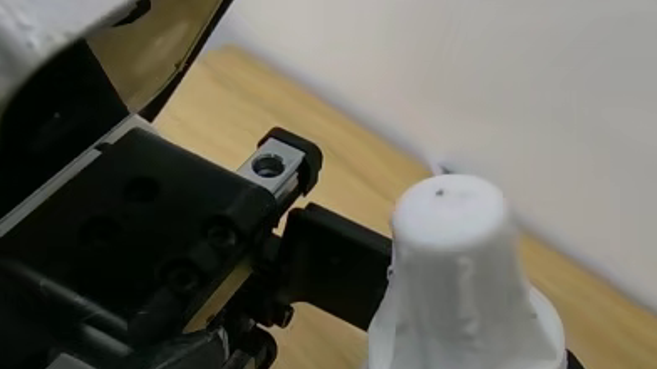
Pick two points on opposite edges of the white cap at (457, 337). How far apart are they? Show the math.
Real size ≈ 2.9 cm
Edges: (369, 337), (562, 337)
Apparent size = 562 − 369 = 193 px
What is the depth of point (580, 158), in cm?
29.1
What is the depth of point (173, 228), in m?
0.109
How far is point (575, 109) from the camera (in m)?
0.276
